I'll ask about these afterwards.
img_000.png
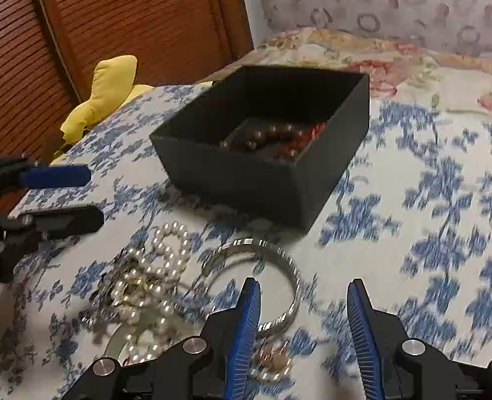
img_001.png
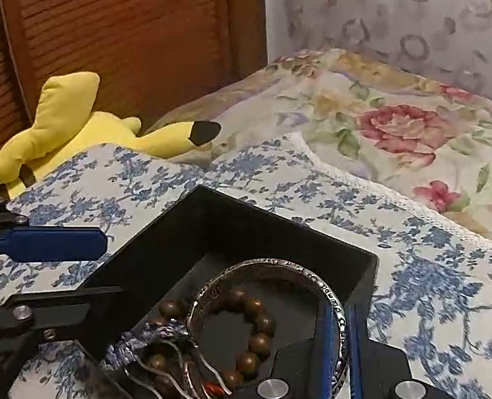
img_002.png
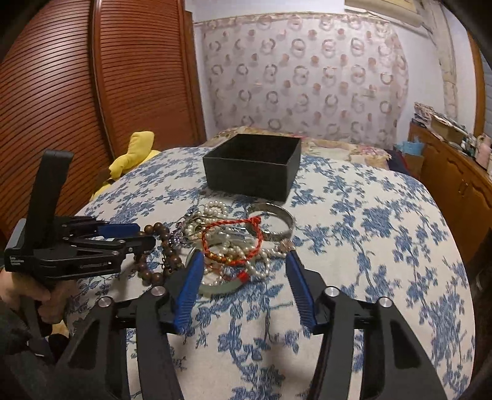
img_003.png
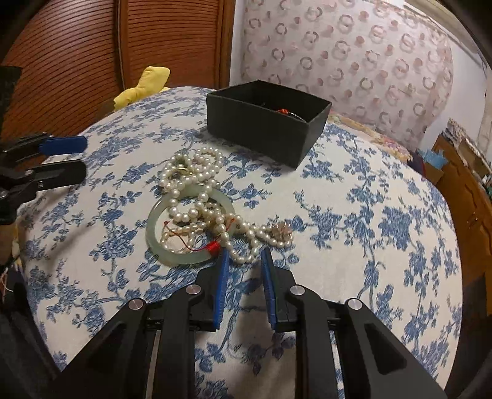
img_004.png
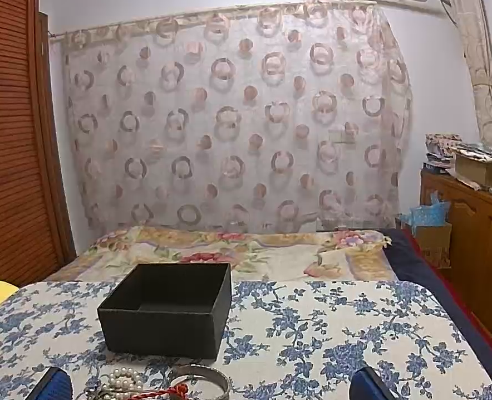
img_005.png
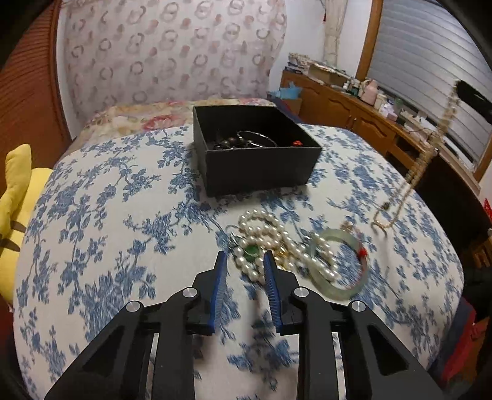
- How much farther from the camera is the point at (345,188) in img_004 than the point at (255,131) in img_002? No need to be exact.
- 32 in
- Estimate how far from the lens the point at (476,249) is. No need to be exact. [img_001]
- 22 in
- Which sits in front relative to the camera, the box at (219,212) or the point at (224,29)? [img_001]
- the box at (219,212)
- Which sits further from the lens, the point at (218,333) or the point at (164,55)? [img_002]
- the point at (164,55)
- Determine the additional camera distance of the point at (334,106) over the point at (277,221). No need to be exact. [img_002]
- 56 in
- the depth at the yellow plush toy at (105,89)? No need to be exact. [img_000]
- 24 in
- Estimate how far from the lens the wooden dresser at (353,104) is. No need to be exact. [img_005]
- 46 in
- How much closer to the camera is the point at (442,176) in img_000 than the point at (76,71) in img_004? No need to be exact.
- 76 in
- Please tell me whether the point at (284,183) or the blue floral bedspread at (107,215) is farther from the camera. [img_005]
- the point at (284,183)
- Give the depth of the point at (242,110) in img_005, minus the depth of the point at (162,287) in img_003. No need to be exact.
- 6 in
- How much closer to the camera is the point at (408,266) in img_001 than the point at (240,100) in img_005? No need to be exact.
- 40 in
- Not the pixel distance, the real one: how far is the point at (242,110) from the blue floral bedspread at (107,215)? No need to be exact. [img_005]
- 9 in
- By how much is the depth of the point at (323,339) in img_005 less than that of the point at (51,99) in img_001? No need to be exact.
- 21 in
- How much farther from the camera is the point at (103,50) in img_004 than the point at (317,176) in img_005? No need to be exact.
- 73 in
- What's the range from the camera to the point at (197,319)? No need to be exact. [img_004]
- 12 in
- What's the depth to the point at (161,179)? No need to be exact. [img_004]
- 89 in
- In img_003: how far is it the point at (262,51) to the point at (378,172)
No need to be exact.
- 85 in
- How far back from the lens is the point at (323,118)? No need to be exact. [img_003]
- 8 in
